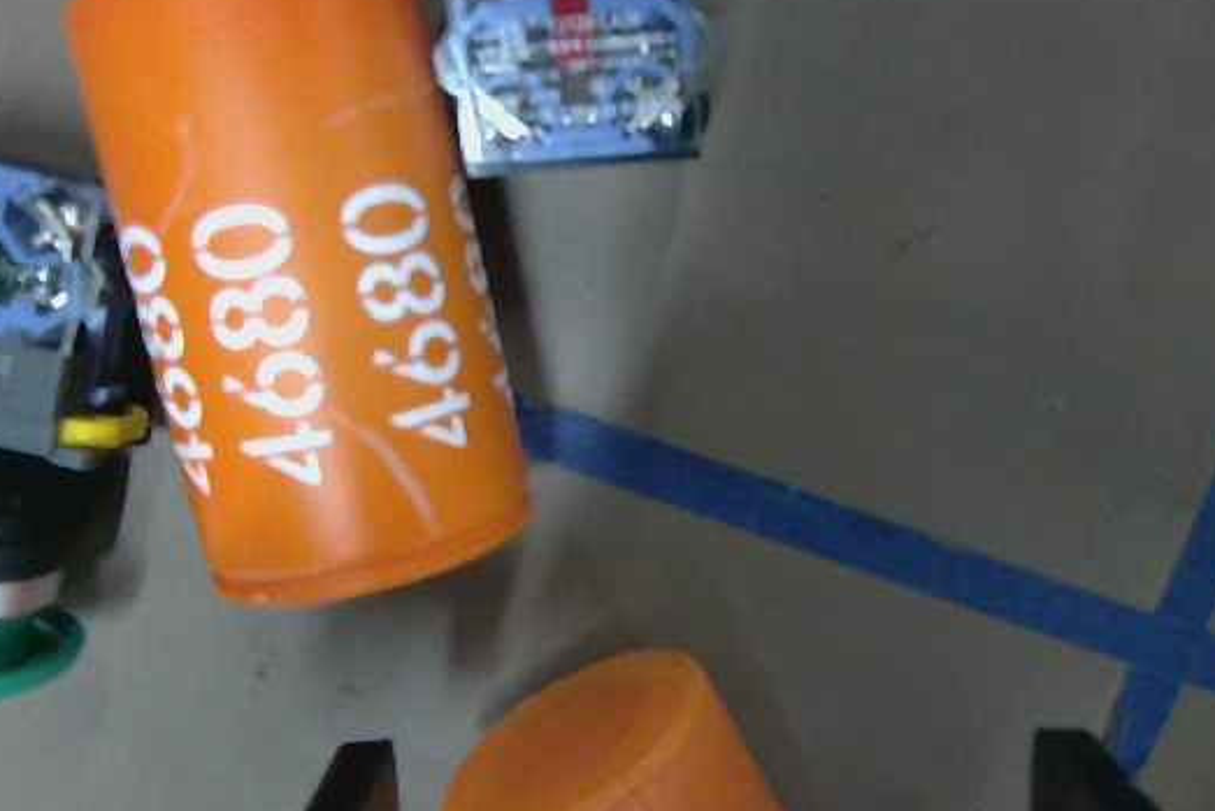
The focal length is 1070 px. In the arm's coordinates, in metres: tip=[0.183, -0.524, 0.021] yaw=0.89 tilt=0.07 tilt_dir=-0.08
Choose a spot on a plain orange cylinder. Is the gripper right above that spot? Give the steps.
Plain orange cylinder: pixel (640, 793)
Where the gripper would land: (705, 763)
Gap right in the image ≈ -0.010 m
Gap up in the image ≈ 0.005 m (measured in the arm's xy plane; from this camera angle, the point appears below the landing spot)
Image right, in the arm's axes = (cos(yaw), sin(yaw)) = (cos(0.89), sin(0.89)) = (0.629, 0.777)
Image up, in the arm's axes = (-sin(yaw), cos(yaw)) = (-0.777, 0.629)
Move = gap right × image right + gap up × image up = -0.010 × (0.629, 0.777) + 0.005 × (-0.777, 0.629) = (-0.010, -0.005) m
New position = tip + move = (0.183, -0.524) + (-0.010, -0.005) = (0.173, -0.529) m
Distance to move = √((-0.010)² + (-0.005)²) = 0.011 m
Lined up (within 0.02 m)? 0.011 < 0.02, so yes
